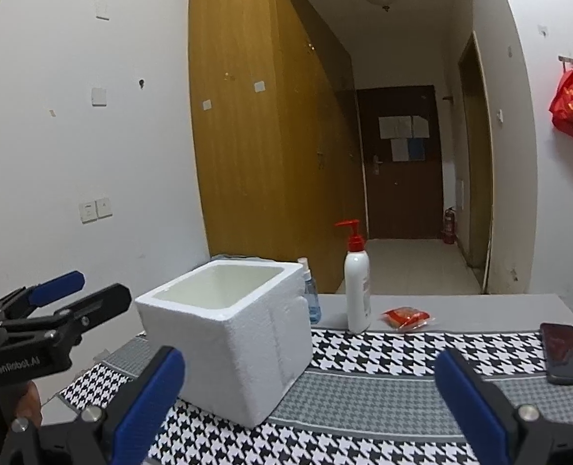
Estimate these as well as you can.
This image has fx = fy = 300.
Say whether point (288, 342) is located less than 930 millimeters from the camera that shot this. Yep
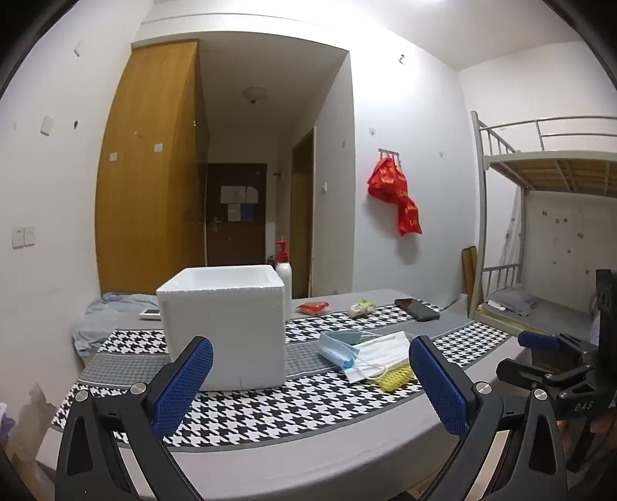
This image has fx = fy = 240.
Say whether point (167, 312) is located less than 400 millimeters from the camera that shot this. Yep
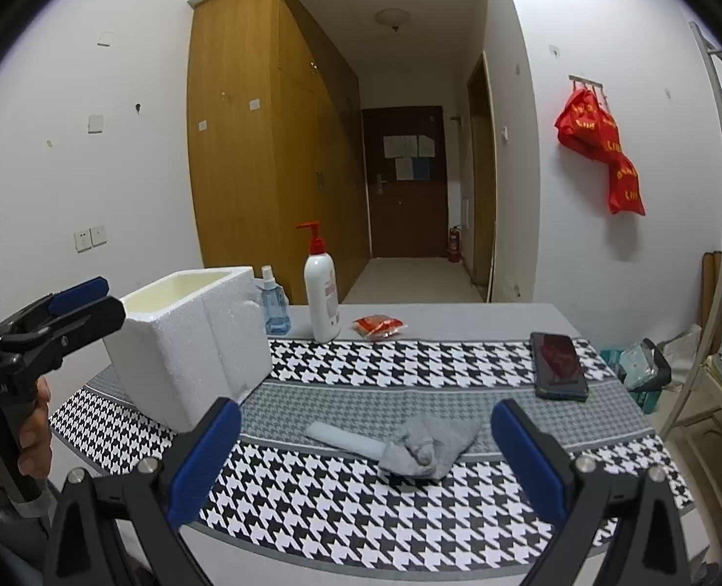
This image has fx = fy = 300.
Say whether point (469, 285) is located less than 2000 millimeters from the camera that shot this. Nope
